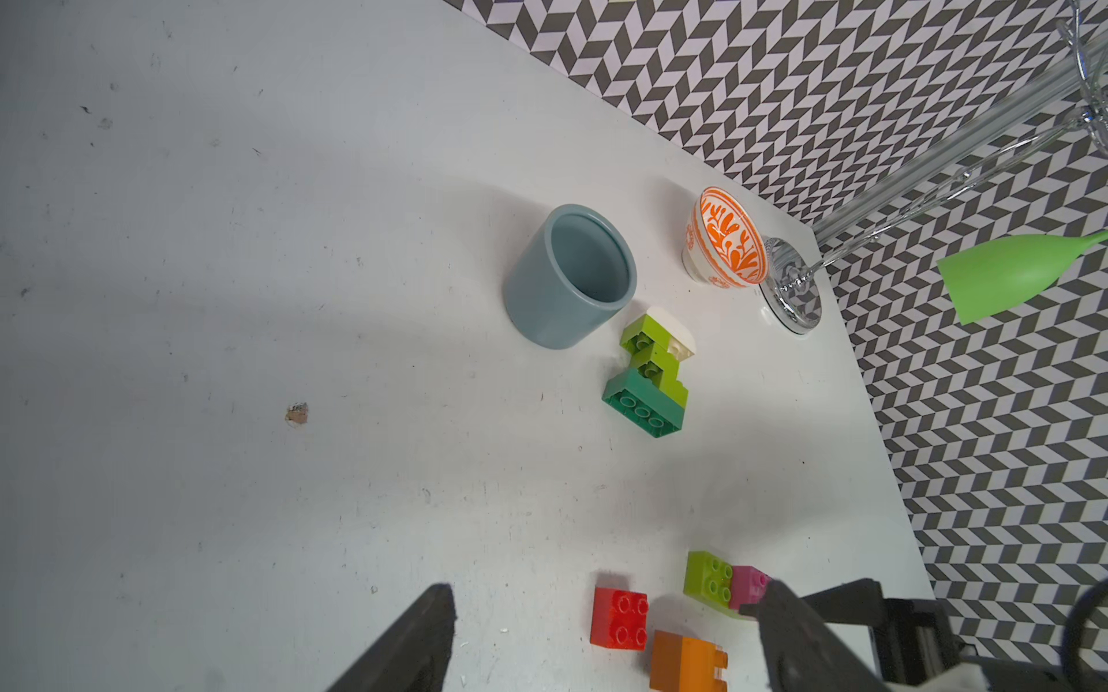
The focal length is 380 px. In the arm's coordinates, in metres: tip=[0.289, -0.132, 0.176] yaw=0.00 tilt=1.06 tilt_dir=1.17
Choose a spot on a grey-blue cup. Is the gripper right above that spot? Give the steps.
Grey-blue cup: pixel (590, 277)
Where the gripper would land: (421, 584)
Gap right in the image ≈ 0.080 m
Gap up in the image ≈ 0.203 m
Image right, in the arm's axes = (cos(yaw), sin(yaw)) = (cos(0.00), sin(0.00)) = (1.000, 0.000)
Image up, in the arm's axes = (-sin(yaw), cos(yaw)) = (0.000, 1.000)
Move = gap right × image right + gap up × image up = 0.080 × (1.000, 0.000) + 0.203 × (0.000, 1.000) = (0.080, 0.203) m
Target = tip + move = (0.289, -0.132) + (0.080, 0.203) = (0.369, 0.071) m
Length of the move = √(0.080² + 0.203²) = 0.218 m
Lined up (within 0.02 m)? 0.218 ≥ 0.02, so no
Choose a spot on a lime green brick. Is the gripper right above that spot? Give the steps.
Lime green brick: pixel (710, 572)
Where the gripper would land: (421, 584)
Gap right in the image ≈ 0.214 m
Gap up in the image ≈ 0.007 m
Image right, in the arm's axes = (cos(yaw), sin(yaw)) = (cos(0.00), sin(0.00)) = (1.000, 0.000)
Image up, in the arm's axes = (-sin(yaw), cos(yaw)) = (0.000, 1.000)
Move = gap right × image right + gap up × image up = 0.214 × (1.000, 0.000) + 0.007 × (0.000, 1.000) = (0.214, 0.007) m
Target = tip + move = (0.289, -0.132) + (0.214, 0.007) = (0.503, -0.125) m
Length of the move = √(0.214² + 0.007²) = 0.214 m
Lined up (within 0.02 m)? 0.214 ≥ 0.02, so no
